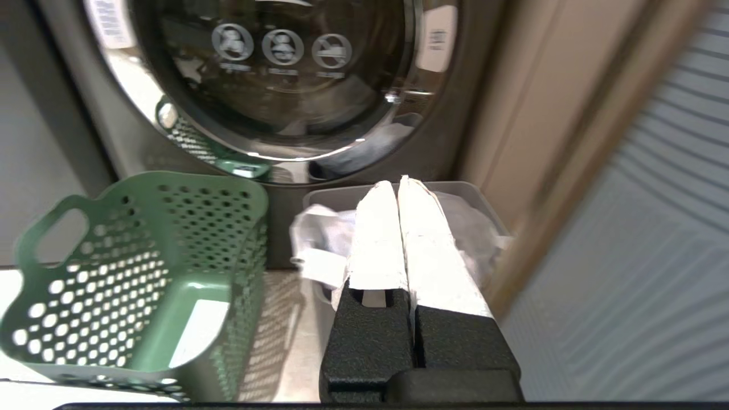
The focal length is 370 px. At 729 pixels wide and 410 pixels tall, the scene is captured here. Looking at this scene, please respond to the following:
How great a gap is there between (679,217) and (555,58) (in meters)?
0.422

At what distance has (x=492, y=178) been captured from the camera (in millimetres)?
742

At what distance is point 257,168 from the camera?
27.29 inches

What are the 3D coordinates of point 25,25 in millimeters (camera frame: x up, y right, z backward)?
(269, -506, -551)

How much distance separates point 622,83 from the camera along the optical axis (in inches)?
11.70

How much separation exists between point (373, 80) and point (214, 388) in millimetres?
547

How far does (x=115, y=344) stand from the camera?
0.680 meters

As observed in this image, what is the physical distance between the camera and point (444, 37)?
563 mm

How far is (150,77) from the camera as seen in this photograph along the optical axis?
22.22 inches

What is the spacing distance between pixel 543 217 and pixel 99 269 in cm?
70.0

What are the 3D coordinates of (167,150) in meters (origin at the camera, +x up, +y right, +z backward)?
(0.100, -0.356, -0.668)

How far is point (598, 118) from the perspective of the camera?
321mm

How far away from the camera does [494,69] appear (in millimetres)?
644

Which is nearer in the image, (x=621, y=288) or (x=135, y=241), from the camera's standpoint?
(x=621, y=288)

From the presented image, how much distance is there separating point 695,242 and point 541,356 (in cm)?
21.8

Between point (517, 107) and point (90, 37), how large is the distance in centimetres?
67.3

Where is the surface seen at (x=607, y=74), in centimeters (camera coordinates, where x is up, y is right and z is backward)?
(10.9, 20.4, -30.4)

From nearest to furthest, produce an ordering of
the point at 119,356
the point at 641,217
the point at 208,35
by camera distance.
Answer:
1. the point at 641,217
2. the point at 208,35
3. the point at 119,356

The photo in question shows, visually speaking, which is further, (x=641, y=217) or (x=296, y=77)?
(x=296, y=77)

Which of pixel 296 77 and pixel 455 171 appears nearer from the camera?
pixel 296 77

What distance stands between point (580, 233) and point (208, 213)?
67.0 centimetres

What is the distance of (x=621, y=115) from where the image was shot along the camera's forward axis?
29.7 cm

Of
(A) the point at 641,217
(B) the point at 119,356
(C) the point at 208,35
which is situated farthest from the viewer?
(B) the point at 119,356
